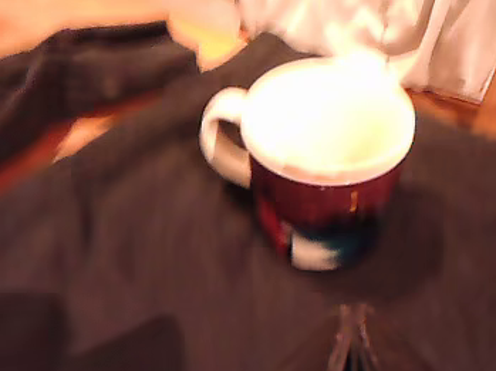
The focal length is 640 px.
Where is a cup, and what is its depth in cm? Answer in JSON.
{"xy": [326, 122], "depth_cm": 34.4}
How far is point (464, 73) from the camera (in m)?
0.550
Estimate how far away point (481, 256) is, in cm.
34.3
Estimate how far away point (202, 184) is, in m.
0.370
